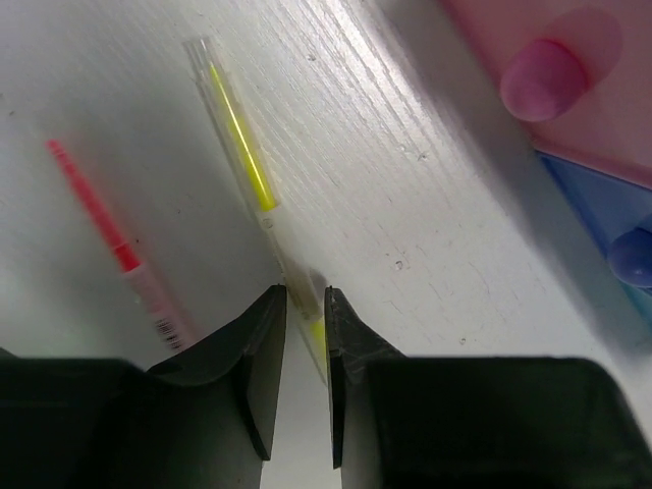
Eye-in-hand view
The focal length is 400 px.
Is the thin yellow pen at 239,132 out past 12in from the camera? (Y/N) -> N
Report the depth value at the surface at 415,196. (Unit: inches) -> I'd estimate 5.7in.
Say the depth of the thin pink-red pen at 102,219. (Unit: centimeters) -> It's 13.3cm away.
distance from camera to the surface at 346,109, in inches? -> About 5.1in.
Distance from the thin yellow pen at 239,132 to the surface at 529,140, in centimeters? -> Roughly 10.2cm.
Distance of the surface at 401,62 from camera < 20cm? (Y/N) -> Y
